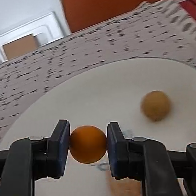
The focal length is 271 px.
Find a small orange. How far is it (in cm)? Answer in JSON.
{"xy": [88, 144], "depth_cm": 12.2}
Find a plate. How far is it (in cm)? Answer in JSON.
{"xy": [111, 84], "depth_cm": 28.8}
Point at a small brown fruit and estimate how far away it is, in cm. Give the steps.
Pixel: (156, 106)
Edges: (145, 95), (167, 116)
Size in the image = sqrt((167 - 145)^2 + (116 - 95)^2) = 30 px
Actual size ≈ 2.8 cm
Distance = focal length * actual size / size in the image = 271 * 2.8 / 30 = 25.3 cm
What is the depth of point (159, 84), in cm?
25.6
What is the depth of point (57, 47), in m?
0.524
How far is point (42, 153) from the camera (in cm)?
9.7
